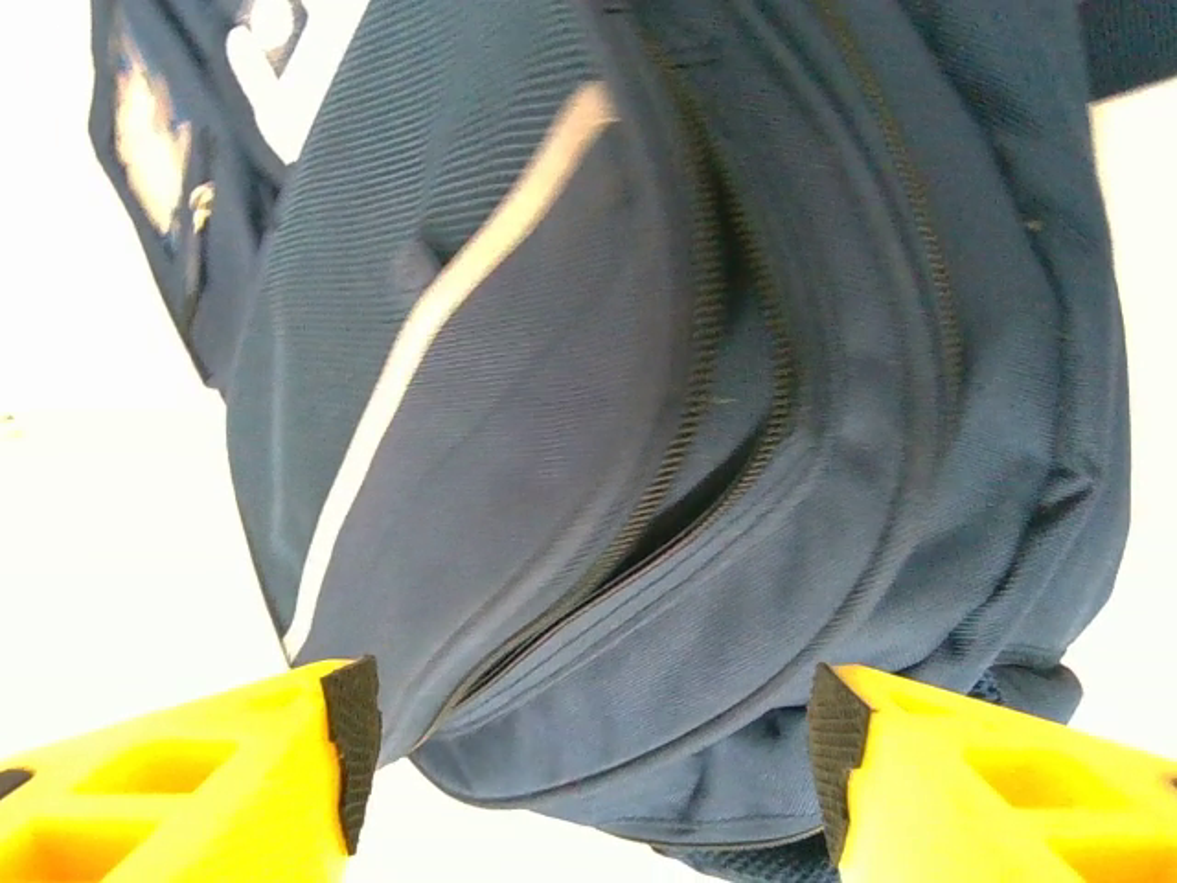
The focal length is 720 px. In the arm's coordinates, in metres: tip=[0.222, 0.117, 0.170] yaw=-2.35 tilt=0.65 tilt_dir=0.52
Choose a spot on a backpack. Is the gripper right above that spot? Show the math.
Backpack: pixel (786, 390)
Where the gripper would land: (763, 555)
Error right in the picture ≈ 0.004 m
Error up in the picture ≈ 0.033 m
Picture right, in the arm's axes = (cos(yaw), sin(yaw)) = (cos(-2.35), sin(-2.35)) = (-0.703, -0.711)
Picture up, in the arm's axes = (-sin(yaw), cos(yaw)) = (0.711, -0.703)
Move = error right * picture right + error up * picture up = 0.004 * (-0.703, -0.711) + 0.033 * (0.711, -0.703) = (0.021, -0.026) m
New position = tip + move = (0.222, 0.117) + (0.021, -0.026) = (0.243, 0.091) m
Distance to move = sqrt(0.021^2 + (-0.026)^2) = 0.033 m
Lined up (within 0.02 m)? 0.033 >= 0.02, so no
